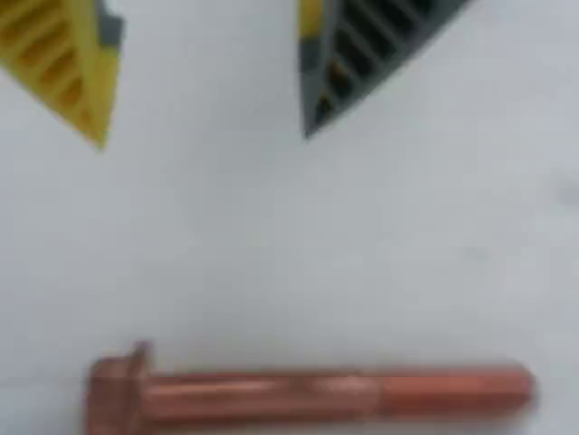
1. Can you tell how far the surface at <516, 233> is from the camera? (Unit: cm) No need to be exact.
19 cm
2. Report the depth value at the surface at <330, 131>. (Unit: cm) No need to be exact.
17 cm
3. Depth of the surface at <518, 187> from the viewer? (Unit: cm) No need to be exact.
18 cm
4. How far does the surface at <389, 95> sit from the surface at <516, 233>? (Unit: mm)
86 mm
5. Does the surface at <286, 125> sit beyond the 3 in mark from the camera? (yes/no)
yes
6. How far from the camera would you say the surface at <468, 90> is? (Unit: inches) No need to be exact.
7 in
